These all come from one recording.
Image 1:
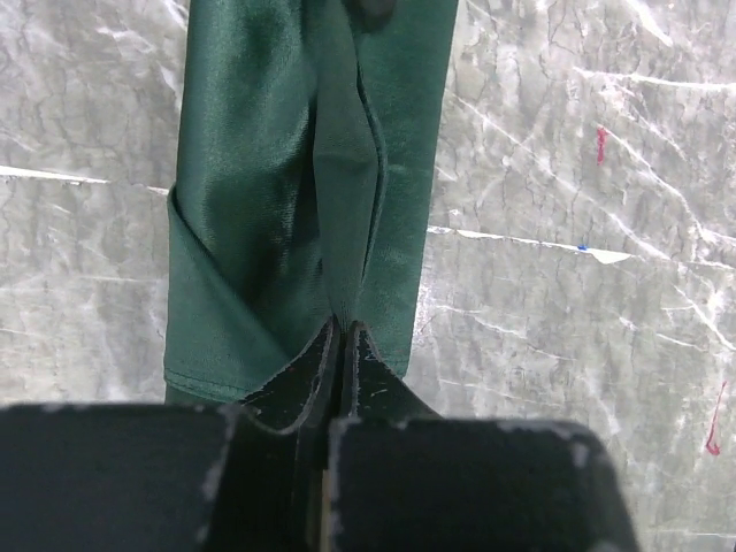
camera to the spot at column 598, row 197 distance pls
20.4 cm
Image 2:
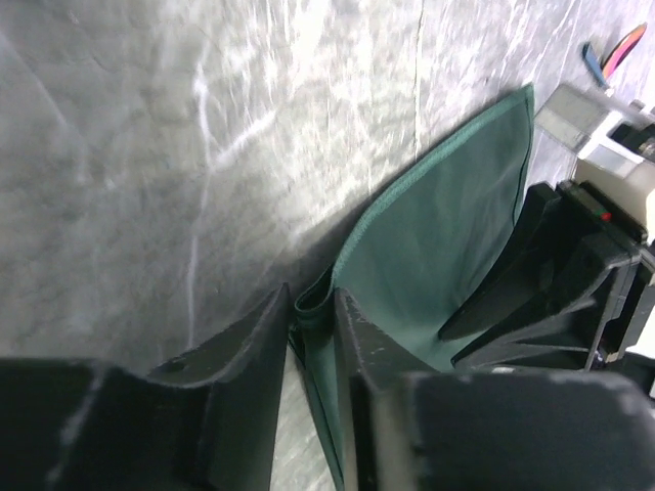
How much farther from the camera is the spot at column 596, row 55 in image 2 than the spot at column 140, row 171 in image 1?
19.6 cm
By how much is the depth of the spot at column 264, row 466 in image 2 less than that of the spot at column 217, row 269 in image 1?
7.1 cm
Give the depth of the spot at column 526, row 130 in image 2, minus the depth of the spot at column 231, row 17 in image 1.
12.5 cm
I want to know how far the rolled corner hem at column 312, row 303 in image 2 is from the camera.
16.6 cm
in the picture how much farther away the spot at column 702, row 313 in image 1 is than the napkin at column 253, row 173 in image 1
5.5 cm
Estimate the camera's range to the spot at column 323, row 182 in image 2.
15.7 cm
